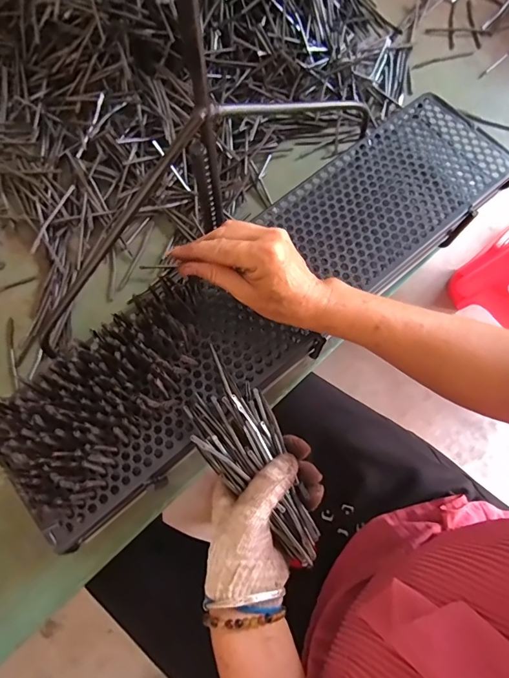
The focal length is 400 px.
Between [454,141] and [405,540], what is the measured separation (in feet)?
1.436

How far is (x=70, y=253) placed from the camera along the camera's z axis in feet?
1.627

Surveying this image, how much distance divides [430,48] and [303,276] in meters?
0.510

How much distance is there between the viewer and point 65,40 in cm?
52.6

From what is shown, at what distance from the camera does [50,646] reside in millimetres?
899

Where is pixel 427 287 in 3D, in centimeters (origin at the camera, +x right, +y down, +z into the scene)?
(51.4, -15.4, 118.9)

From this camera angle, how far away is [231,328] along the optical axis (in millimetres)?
528

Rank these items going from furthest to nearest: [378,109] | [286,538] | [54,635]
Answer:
[54,635] > [378,109] > [286,538]

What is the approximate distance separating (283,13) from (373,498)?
623mm

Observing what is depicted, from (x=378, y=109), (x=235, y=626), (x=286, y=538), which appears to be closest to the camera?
(x=235, y=626)

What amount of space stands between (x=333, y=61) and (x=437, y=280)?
0.808 m

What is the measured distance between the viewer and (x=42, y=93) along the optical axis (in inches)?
21.07

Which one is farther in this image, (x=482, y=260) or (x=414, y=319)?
(x=482, y=260)

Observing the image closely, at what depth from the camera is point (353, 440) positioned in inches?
18.19

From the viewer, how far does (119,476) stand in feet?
1.160

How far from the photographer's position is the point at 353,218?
52.8cm

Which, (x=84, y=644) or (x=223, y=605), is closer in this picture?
(x=223, y=605)

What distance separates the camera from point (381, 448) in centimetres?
46.0

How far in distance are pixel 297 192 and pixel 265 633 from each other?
0.491 metres

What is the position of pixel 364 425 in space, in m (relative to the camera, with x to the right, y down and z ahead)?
(0.133, 0.105, 0.484)

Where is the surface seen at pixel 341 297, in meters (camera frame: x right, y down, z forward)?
(0.075, -0.035, 0.347)

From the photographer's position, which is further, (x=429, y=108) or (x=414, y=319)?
(x=429, y=108)

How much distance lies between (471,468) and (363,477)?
2.492 ft
